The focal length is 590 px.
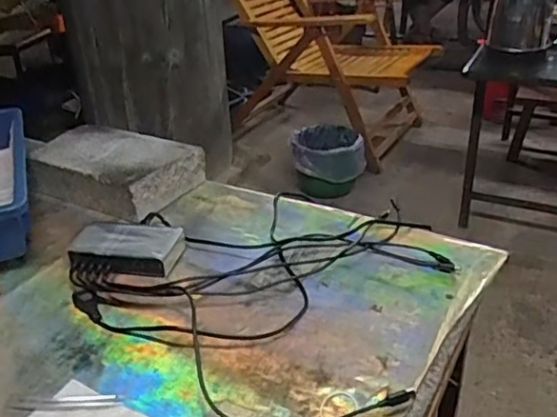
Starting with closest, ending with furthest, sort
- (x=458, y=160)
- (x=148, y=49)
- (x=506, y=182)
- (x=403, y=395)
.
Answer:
1. (x=403, y=395)
2. (x=148, y=49)
3. (x=506, y=182)
4. (x=458, y=160)

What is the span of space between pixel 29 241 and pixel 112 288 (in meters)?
0.193

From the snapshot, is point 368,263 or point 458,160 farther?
point 458,160

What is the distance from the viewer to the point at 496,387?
1.185 m

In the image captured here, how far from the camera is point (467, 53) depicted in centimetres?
203.8

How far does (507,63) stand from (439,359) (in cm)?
94.5

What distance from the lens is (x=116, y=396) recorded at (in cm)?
53.7

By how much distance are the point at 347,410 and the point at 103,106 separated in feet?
4.486

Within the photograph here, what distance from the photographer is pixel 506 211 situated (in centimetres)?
162.6

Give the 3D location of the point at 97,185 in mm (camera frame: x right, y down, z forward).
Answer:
(-243, -31, 796)

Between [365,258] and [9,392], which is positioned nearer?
[9,392]

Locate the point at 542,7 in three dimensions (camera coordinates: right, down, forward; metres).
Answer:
(0.590, -0.451, 1.340)

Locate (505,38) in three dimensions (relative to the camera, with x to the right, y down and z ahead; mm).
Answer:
(558, -419, 1474)

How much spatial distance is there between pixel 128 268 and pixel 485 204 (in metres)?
1.193

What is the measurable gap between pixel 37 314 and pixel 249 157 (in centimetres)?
151.0

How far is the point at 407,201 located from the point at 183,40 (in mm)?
820

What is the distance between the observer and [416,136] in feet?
6.854

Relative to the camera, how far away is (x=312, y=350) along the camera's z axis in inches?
22.95

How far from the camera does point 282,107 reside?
2.380 meters

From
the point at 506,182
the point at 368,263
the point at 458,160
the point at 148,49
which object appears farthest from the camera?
the point at 458,160

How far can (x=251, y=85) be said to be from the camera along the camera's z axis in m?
2.639

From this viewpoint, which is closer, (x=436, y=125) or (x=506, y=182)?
(x=506, y=182)

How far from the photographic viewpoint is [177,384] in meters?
0.550
